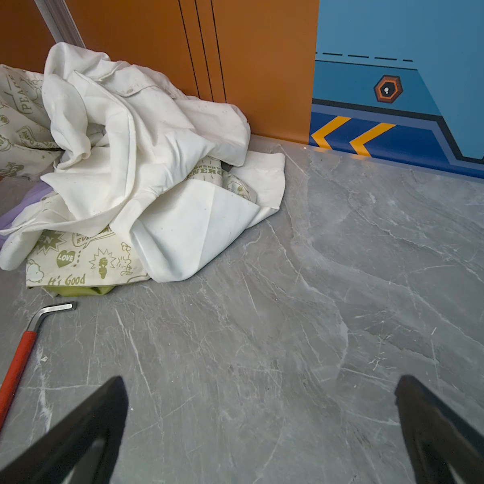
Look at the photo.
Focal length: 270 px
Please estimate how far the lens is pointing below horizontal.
around 50 degrees

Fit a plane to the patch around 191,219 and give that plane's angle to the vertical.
around 66 degrees

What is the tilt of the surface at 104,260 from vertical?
around 57 degrees

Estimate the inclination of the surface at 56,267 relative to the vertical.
around 82 degrees

